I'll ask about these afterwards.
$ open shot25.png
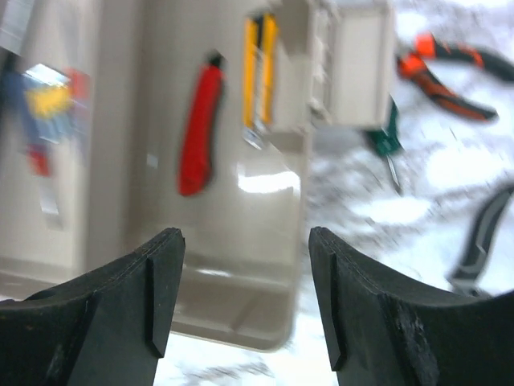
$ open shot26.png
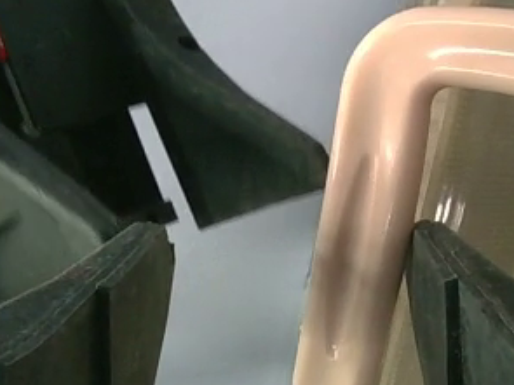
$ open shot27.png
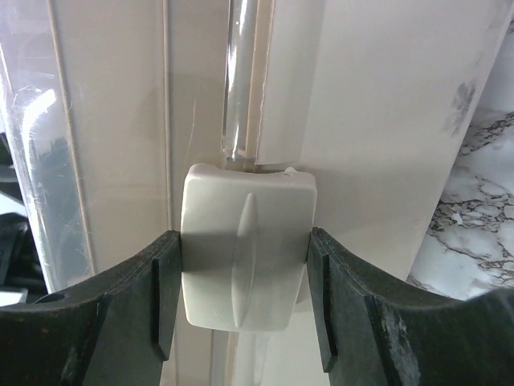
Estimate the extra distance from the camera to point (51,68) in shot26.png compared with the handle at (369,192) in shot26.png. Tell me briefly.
About 90 millimeters further away.
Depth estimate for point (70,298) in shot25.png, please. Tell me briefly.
Somewhere near 69 millimeters.
